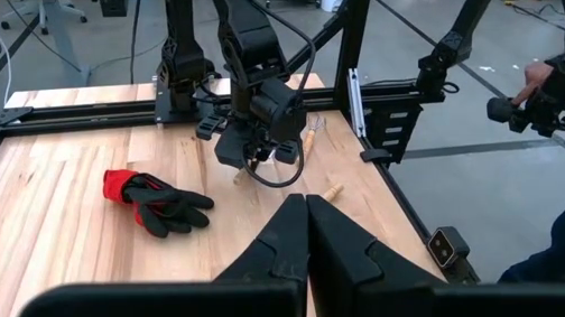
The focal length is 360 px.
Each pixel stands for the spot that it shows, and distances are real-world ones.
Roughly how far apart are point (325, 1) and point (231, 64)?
3886 millimetres

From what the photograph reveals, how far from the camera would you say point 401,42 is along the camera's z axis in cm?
345.4

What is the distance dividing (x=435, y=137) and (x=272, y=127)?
204.7 cm

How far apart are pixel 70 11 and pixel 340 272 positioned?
4.01 m

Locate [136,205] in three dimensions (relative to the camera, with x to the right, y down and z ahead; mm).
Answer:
(-227, 73, 558)

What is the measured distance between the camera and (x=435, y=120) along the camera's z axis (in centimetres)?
244.8

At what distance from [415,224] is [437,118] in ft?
6.79

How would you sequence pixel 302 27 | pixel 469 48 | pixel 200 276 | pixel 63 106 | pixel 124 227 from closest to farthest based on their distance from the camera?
pixel 200 276 → pixel 124 227 → pixel 63 106 → pixel 469 48 → pixel 302 27

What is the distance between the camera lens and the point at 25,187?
616 millimetres

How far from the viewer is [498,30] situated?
390.1 cm

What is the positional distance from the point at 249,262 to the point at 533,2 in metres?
6.09

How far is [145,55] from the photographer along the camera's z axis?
292.7 centimetres

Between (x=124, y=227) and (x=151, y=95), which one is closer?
(x=124, y=227)

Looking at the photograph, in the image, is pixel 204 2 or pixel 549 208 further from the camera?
pixel 204 2

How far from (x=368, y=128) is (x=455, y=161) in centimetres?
142.9

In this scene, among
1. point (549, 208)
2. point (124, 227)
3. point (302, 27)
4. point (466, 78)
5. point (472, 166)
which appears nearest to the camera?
point (124, 227)

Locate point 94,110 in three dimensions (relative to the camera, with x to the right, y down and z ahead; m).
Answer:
(-0.413, -0.106, 0.782)

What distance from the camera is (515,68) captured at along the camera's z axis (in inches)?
125.26

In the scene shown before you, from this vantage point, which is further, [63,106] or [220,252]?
[63,106]

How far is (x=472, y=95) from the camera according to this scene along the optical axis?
9.029ft

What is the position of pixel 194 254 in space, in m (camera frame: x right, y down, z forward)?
(-0.132, 0.144, 0.541)

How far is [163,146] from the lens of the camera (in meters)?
0.73

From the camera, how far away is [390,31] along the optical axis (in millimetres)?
3642
